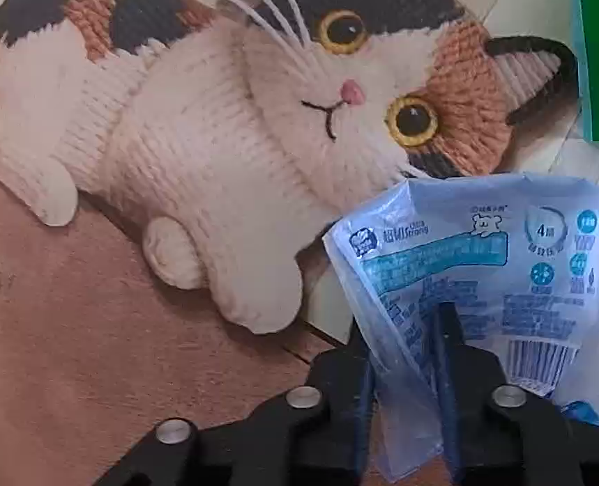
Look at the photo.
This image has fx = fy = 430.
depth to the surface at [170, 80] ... 144 mm
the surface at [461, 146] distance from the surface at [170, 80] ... 105 mm
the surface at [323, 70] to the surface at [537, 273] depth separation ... 27 mm
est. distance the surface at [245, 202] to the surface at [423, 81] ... 69 mm
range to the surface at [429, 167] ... 126 mm
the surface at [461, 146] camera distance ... 124 mm
